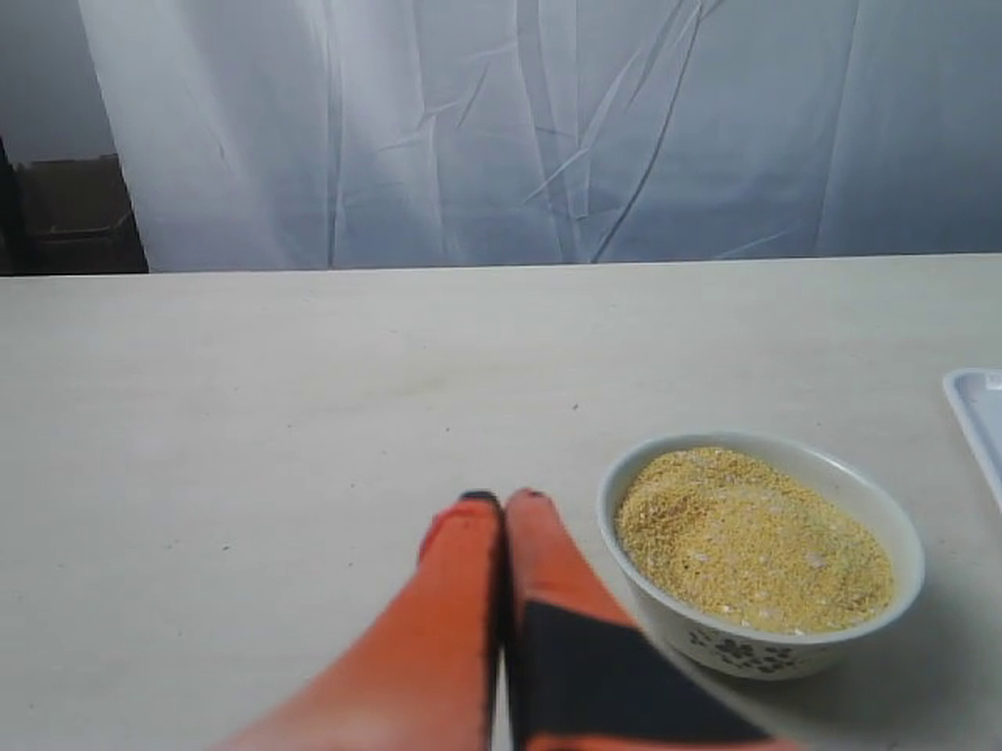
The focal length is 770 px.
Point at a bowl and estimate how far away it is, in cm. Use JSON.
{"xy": [728, 648], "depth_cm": 27.9}
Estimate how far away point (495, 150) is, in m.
0.770
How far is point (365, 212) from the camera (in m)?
0.794
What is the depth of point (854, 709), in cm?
30.3
